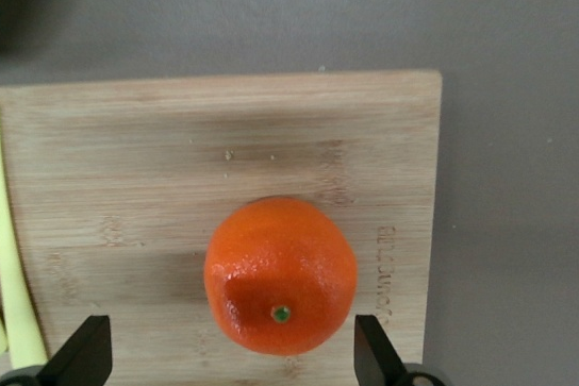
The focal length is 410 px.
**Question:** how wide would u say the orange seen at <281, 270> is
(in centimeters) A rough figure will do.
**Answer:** 7 centimetres

